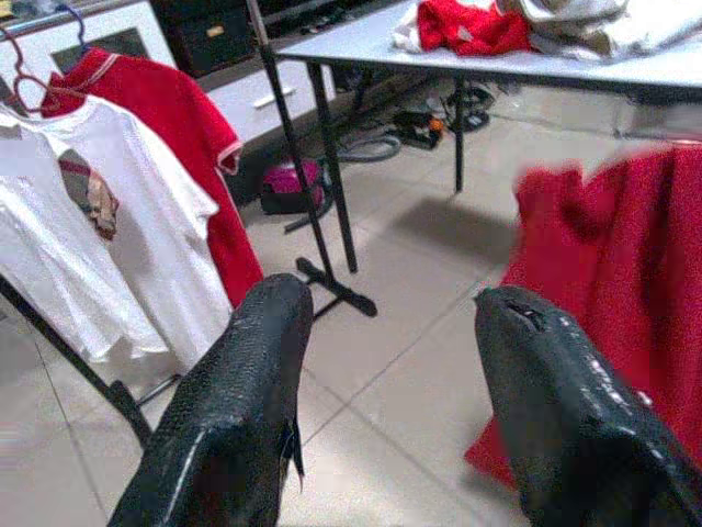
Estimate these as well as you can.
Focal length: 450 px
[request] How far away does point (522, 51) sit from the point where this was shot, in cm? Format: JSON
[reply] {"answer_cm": 72.2}
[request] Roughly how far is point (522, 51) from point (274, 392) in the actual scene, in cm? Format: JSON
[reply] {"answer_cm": 80.4}
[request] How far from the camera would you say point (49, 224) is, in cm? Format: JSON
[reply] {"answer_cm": 74.7}
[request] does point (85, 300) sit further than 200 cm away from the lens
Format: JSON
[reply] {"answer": false}
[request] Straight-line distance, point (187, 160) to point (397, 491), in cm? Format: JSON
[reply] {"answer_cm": 75.3}
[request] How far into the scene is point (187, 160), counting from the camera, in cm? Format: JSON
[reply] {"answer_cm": 79.7}
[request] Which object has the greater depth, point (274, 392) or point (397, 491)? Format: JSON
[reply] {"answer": "point (397, 491)"}
